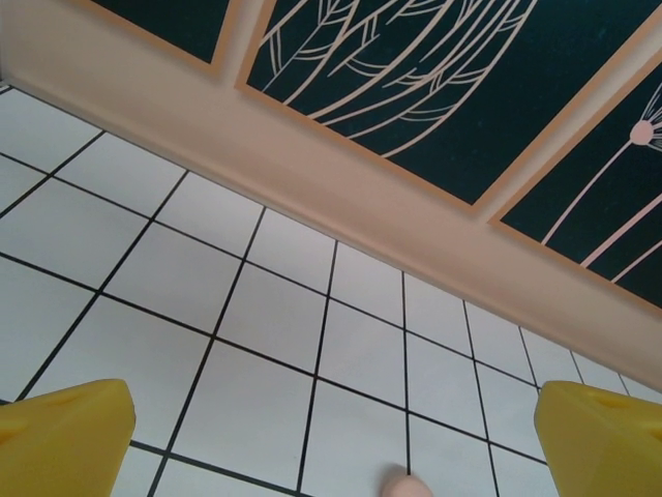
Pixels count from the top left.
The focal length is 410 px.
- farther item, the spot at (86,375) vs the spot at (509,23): The spot at (509,23)
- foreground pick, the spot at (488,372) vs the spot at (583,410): The spot at (583,410)
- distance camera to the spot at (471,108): 43.8 centimeters
